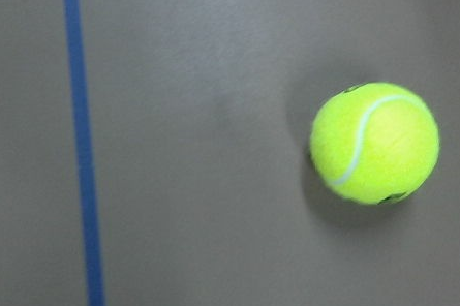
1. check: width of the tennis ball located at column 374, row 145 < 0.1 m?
Yes
